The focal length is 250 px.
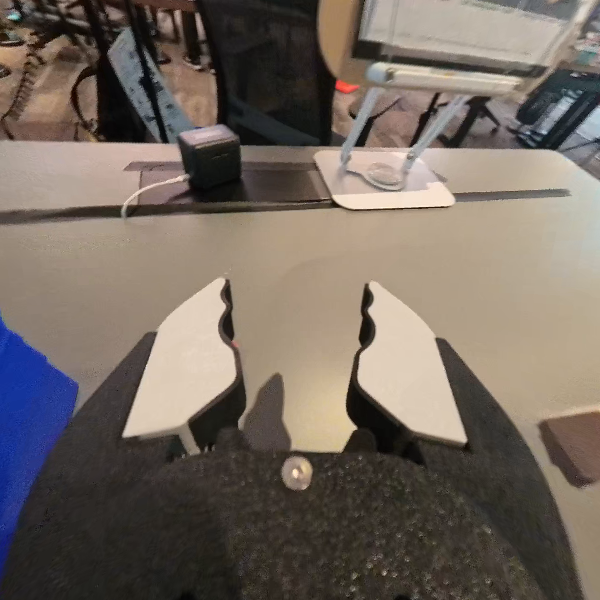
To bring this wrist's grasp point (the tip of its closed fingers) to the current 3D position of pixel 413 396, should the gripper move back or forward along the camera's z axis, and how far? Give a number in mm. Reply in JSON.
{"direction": "back", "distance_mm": 74}

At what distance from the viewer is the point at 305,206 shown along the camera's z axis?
379 mm

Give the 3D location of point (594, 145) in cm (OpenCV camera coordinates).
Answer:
(326.0, -171.4, 278.6)

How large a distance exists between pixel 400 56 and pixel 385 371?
0.354 metres

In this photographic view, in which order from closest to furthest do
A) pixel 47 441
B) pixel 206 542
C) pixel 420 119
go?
1. pixel 206 542
2. pixel 47 441
3. pixel 420 119

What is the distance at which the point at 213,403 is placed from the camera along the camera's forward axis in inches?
2.58

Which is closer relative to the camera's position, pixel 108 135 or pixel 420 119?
pixel 420 119

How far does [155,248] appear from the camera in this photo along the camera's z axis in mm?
294

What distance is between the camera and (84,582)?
0.037 m

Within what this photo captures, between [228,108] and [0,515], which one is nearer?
[0,515]

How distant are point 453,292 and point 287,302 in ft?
0.716

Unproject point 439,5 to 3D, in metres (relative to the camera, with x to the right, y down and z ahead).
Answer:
(0.138, -0.292, 0.249)

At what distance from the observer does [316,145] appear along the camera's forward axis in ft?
2.522

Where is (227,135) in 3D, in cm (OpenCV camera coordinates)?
(-9.7, -22.3, 34.0)

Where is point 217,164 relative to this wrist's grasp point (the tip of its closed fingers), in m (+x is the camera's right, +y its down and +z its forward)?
(-0.114, -0.177, 0.204)

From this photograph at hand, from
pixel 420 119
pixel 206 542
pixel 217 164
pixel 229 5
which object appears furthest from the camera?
pixel 420 119

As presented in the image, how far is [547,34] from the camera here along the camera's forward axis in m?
0.297

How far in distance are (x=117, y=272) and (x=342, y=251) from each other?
0.264 metres

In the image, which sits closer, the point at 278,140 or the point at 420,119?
the point at 278,140

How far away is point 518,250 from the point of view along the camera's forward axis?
15.53 inches

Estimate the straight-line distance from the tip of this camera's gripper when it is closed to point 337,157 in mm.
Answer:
410

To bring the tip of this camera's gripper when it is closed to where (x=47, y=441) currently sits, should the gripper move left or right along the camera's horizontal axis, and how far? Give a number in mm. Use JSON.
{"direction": "left", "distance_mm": 164}

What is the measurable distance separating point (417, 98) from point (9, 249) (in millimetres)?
3786

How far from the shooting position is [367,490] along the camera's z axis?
0.047 meters

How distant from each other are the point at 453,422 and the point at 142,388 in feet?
0.270

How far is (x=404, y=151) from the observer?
51.9 centimetres

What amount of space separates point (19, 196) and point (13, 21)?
394.4cm
